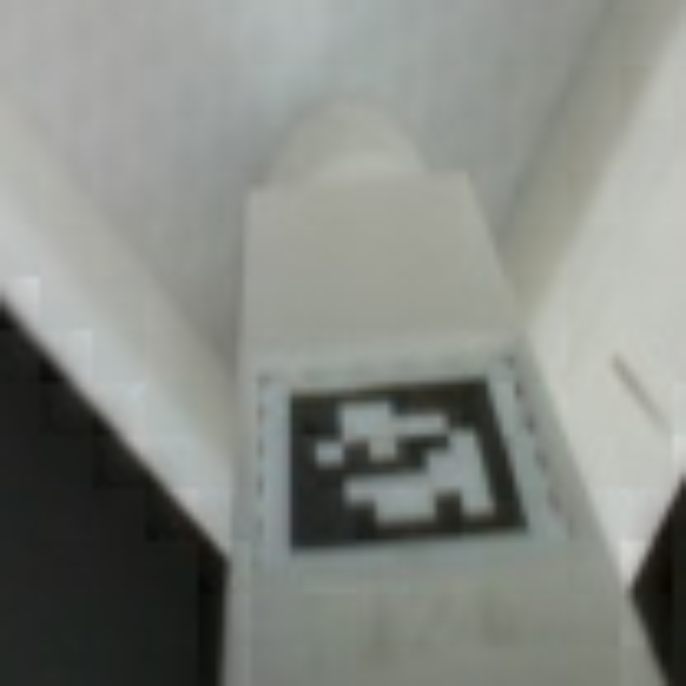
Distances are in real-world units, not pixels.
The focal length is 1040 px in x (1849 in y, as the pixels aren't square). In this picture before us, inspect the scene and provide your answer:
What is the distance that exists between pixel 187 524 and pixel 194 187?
3.5 centimetres

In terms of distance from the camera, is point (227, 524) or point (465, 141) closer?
point (227, 524)

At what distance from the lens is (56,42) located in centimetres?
16.6

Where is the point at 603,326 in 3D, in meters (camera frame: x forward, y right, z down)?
(0.157, 0.039, -0.001)

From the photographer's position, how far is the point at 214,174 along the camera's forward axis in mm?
173

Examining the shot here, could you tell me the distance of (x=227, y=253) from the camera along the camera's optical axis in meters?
0.17

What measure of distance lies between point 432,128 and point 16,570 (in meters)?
0.08

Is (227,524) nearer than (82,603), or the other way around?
(227,524)

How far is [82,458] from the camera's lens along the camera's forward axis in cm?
18.0

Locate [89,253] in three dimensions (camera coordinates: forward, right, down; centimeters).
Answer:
(15.8, -3.8, -0.8)

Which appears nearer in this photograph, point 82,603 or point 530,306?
point 530,306

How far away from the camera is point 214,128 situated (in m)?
0.17

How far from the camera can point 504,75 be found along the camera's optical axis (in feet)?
0.57

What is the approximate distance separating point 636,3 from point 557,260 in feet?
0.09

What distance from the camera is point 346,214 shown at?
0.403 ft

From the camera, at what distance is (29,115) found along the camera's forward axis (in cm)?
16.8

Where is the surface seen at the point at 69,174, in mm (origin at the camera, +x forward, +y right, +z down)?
(170, -44, -15)

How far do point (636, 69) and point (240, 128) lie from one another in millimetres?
63

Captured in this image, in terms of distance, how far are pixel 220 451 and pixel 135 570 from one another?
0.04m

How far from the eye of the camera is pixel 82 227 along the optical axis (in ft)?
0.53

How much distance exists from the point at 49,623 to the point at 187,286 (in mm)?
43
